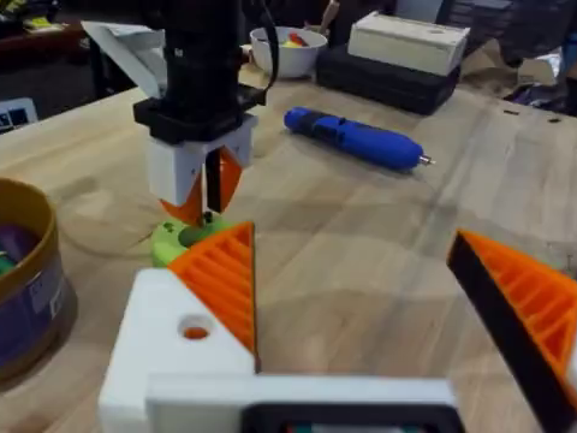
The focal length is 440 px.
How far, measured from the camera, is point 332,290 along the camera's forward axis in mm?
405

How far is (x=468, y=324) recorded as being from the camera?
0.393m

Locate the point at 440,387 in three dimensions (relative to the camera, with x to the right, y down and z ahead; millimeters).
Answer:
(35, 40, 105)

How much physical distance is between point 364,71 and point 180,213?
533 mm

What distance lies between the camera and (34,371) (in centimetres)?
29.9

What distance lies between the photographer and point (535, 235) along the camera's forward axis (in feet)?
1.693

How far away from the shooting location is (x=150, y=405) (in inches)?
3.82

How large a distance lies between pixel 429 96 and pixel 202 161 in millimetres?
530

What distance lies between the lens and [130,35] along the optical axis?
13.87 inches

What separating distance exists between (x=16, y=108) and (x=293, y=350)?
144.9 cm

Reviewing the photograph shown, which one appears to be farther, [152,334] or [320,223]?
[320,223]

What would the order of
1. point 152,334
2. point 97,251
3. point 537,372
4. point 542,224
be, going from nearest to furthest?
1. point 152,334
2. point 537,372
3. point 97,251
4. point 542,224

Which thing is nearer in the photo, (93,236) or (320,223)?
(93,236)

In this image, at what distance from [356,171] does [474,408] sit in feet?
1.096

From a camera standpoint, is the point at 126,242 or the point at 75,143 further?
the point at 75,143

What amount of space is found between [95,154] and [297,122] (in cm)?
28.7

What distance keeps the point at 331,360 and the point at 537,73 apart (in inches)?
43.50

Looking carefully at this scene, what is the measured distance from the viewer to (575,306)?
0.162m

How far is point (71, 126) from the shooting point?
0.611 m

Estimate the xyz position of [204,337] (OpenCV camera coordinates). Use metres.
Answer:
(-0.026, 0.037, 0.133)

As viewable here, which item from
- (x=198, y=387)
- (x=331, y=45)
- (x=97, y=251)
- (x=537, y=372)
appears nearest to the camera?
(x=198, y=387)

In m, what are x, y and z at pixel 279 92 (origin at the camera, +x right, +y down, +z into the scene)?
(-0.018, -0.230, 0.815)

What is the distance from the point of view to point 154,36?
14.54 inches
